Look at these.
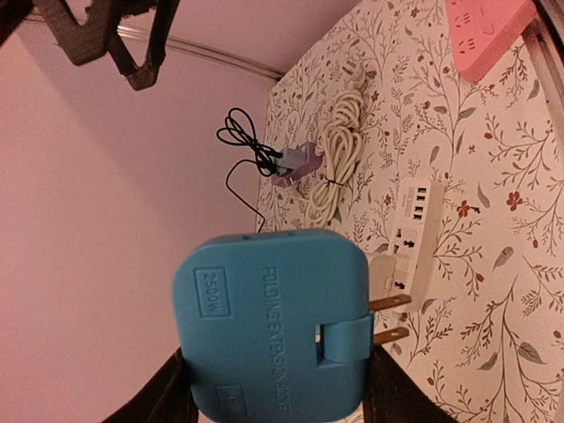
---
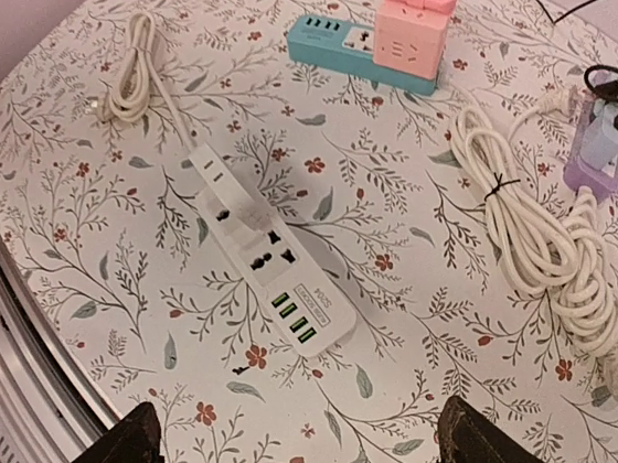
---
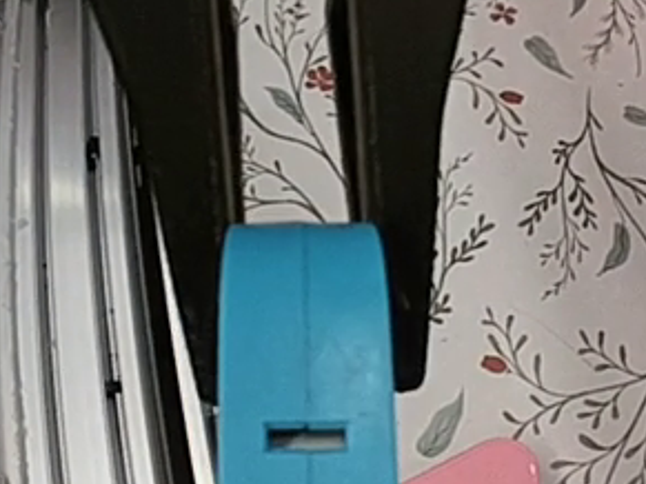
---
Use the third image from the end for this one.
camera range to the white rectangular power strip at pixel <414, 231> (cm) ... 31.6
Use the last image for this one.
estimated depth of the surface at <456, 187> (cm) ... 34.1
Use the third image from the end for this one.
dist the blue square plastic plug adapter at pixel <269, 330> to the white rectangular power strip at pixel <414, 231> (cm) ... 28.4
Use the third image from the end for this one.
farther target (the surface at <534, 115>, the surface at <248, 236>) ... surface at <534, 115>
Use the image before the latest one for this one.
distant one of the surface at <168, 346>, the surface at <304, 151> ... surface at <304, 151>
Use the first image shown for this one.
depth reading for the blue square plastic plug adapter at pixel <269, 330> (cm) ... 7.8
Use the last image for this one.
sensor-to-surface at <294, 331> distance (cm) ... 7.2
